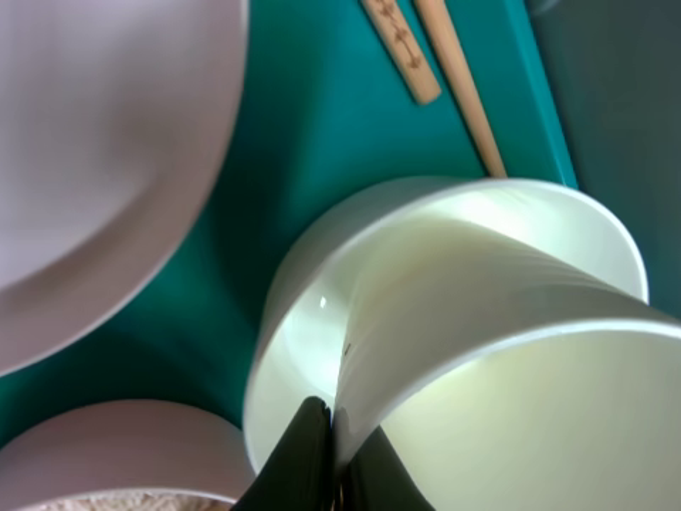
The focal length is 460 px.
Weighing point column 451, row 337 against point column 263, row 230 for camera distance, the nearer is point column 451, row 337.
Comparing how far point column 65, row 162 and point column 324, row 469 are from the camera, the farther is point column 65, row 162.
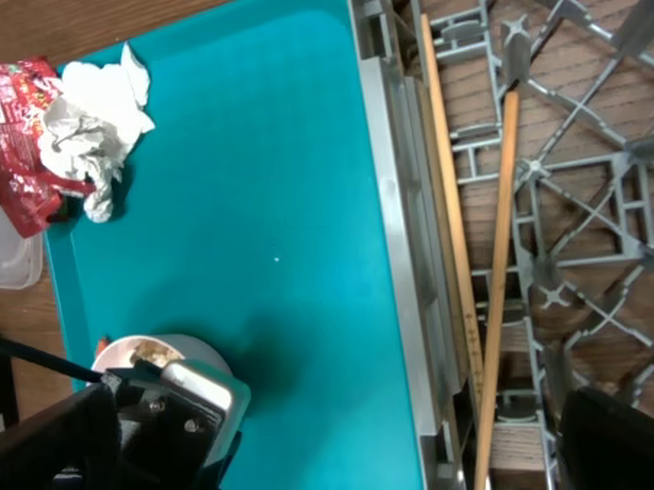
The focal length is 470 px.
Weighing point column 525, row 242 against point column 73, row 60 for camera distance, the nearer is point column 525, row 242.
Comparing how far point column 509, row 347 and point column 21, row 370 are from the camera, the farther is point column 21, row 370.
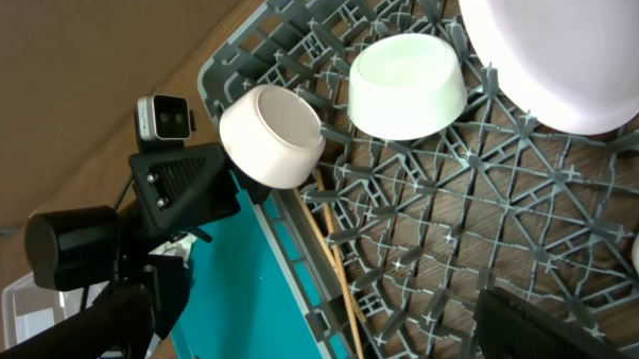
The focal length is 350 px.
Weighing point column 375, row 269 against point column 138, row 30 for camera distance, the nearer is point column 375, row 269.
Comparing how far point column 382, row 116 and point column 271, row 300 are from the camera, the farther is point column 271, row 300.
